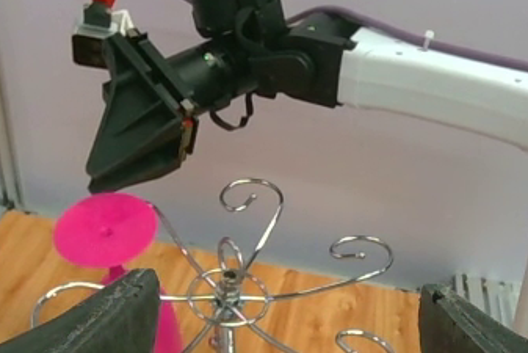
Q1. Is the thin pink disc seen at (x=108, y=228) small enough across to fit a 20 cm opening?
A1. Yes.

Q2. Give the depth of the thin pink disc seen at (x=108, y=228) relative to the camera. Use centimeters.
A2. 45.0 cm.

